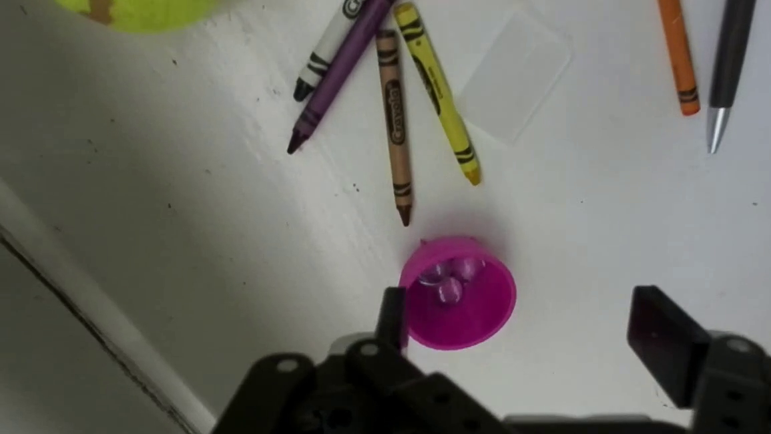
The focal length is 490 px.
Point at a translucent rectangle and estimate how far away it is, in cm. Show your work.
Pixel: (516, 77)
Edges: (481, 128), (548, 28)
Apparent size = sqrt((548 - 481)**2 + (128 - 28)**2) = 120 px
Physical size ~ 5.2 cm
Depth = focal length * physical size / apparent size = 490 * 5.2 / 120 = 21.2 cm
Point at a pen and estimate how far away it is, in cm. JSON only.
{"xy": [729, 61], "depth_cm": 22.8}
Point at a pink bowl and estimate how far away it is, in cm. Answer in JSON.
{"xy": [467, 321], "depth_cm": 25.8}
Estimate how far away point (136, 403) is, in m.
0.274
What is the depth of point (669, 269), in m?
0.294
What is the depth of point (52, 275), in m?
0.236
